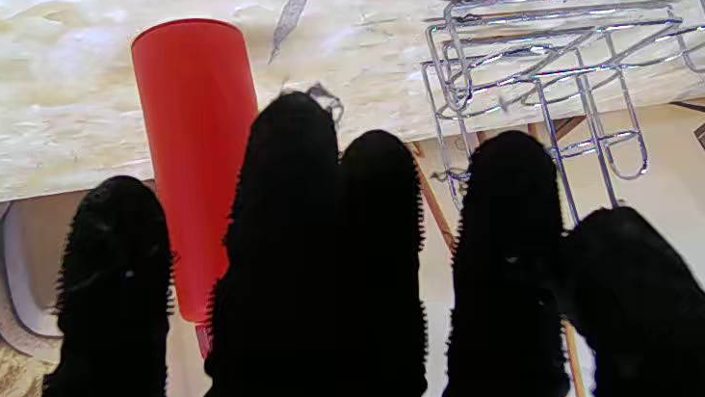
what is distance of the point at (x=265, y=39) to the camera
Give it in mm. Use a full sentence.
The distance from the camera to the point at (x=265, y=39) is 243 mm.
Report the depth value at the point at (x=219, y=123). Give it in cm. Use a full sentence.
From where the picture was taken, the point at (x=219, y=123) is about 20.7 cm away.
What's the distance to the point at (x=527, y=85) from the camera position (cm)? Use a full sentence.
Relative to the camera, the point at (x=527, y=85) sits at a depth of 43.7 cm.
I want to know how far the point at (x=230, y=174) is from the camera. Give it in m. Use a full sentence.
From the lens, the point at (x=230, y=174) is about 0.204 m away.
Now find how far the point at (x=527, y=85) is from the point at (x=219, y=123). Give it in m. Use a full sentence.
The distance separating the point at (x=219, y=123) and the point at (x=527, y=85) is roughly 0.311 m.
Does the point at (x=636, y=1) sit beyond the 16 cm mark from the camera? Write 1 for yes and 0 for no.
1
